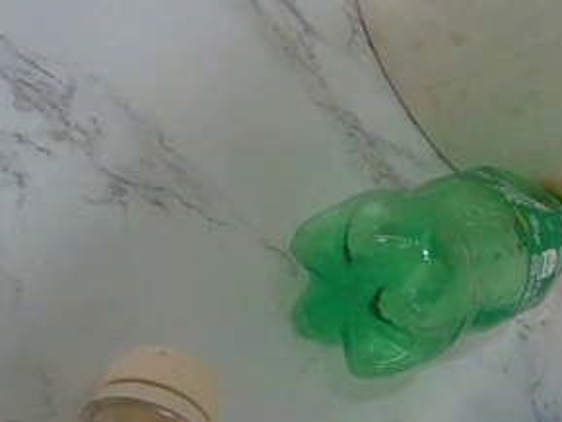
What distance is there between pixel (368, 24) and the green bottle @ (438, 263) in cm? Reply in plain English. Answer: About 15.4 centimetres.
When you look at this photo, can you tell me which of the two, pixel (98, 135) or pixel (537, 45), is positioned farther away from the camera that took it? Reply in plain English. Answer: The farther one is pixel (537, 45).
please estimate depth for the green bottle @ (438, 263)
Report lengths in cm. Reply in plain English. Answer: Looks like 23.9 centimetres.
Check which of pixel (430, 403) and pixel (368, 24) is farther from the camera. Reply in plain English. Answer: I'd go with pixel (368, 24).
Please compute the straight-line distance between pixel (539, 292) and pixel (430, 403). Report lengths in cm. Reply in plain English. Answer: Best guess: 6.2 centimetres.
